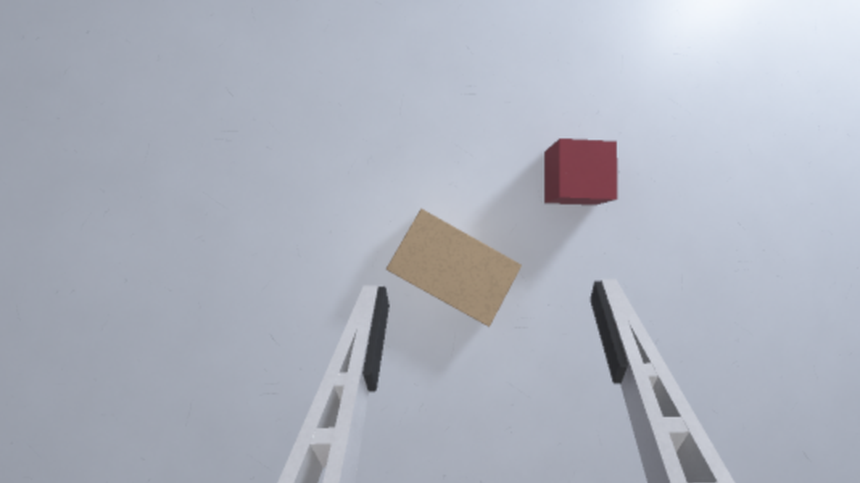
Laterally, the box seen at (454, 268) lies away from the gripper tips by 0.015 m left.
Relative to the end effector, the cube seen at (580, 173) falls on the right.
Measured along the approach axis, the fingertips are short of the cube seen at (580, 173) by 0.146 m.
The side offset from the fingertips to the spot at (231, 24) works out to 0.169 m left.
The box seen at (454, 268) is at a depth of 0.290 m.
